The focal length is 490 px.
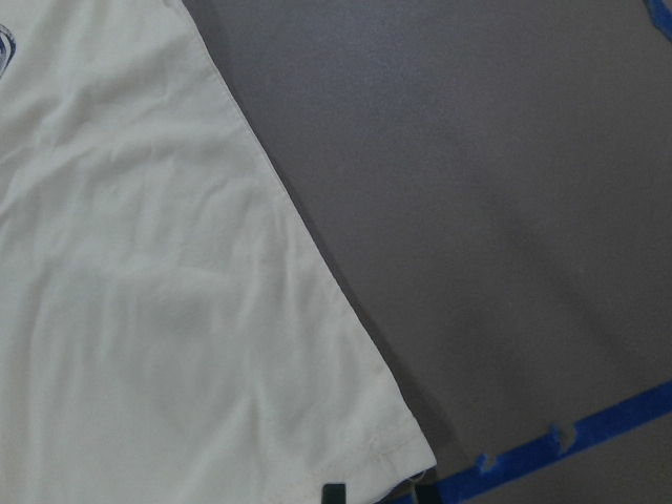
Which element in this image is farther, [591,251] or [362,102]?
[362,102]

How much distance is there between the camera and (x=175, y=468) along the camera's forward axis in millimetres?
205

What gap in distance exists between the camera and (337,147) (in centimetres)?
22.9

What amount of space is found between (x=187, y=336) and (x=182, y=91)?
0.125 meters

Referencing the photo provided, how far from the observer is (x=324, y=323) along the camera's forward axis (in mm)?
209

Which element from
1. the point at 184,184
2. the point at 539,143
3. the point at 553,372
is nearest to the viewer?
the point at 553,372

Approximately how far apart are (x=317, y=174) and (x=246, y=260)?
0.052m

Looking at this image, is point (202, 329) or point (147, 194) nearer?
point (202, 329)

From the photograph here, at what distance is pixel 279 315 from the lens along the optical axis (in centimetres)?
21.3

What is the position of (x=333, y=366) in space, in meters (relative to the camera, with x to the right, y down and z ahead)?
(-0.002, 0.049, 0.204)

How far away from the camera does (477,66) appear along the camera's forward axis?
0.227 metres

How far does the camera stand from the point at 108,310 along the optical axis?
8.95 inches

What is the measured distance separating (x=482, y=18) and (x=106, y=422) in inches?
10.04

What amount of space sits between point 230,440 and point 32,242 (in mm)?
142

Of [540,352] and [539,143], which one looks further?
[539,143]

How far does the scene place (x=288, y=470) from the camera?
196 mm

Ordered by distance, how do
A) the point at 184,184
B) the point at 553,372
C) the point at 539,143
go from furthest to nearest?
the point at 184,184 → the point at 539,143 → the point at 553,372

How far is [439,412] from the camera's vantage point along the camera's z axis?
0.194m

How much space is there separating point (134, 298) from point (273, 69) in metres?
0.131

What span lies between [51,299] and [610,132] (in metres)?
0.267

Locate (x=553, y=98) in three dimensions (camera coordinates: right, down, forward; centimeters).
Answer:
(9.7, -6.8, 21.7)

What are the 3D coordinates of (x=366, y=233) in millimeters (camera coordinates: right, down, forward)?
(13, -8, 217)

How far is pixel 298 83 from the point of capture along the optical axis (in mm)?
241
